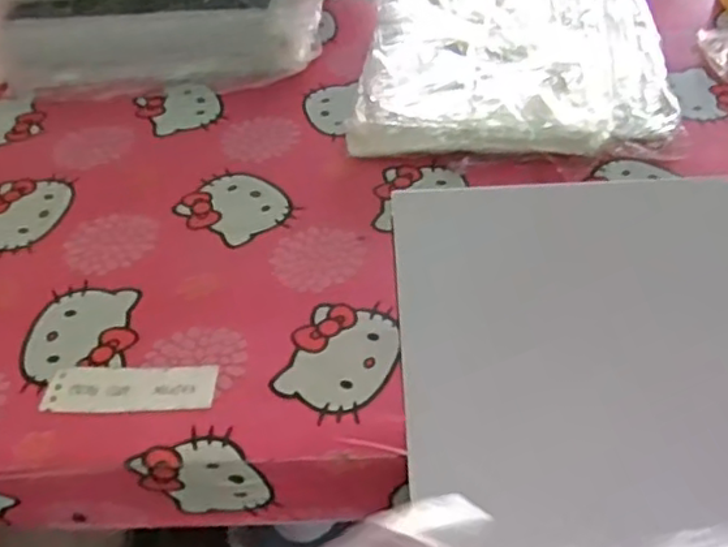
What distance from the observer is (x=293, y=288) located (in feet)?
1.736

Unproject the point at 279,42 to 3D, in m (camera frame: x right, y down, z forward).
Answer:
(-0.078, -0.215, 0.675)

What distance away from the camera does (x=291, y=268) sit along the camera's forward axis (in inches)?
21.31

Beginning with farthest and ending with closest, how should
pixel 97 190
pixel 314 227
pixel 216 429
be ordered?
pixel 97 190 → pixel 314 227 → pixel 216 429

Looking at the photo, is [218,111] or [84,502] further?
[218,111]

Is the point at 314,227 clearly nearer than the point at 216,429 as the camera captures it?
No

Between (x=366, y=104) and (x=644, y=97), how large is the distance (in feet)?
0.782

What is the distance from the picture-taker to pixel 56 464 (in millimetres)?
466

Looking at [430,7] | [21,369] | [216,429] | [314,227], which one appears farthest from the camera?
[430,7]

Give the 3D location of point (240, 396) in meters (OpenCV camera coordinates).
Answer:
(-0.076, 0.075, 0.474)

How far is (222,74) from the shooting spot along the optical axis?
0.691 metres

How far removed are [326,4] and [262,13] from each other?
0.465ft

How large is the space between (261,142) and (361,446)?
0.306 meters

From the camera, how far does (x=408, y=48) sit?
655 millimetres

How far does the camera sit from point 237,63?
0.680 metres

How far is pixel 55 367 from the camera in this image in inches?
19.88

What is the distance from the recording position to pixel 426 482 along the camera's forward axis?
400 millimetres

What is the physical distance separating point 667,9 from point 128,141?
544 mm

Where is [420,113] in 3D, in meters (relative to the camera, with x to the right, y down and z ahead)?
(0.046, -0.132, 0.594)

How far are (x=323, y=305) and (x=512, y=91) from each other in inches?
9.52

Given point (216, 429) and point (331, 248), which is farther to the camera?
point (331, 248)

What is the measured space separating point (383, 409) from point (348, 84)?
34.9 centimetres

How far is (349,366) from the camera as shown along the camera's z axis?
1.567 ft
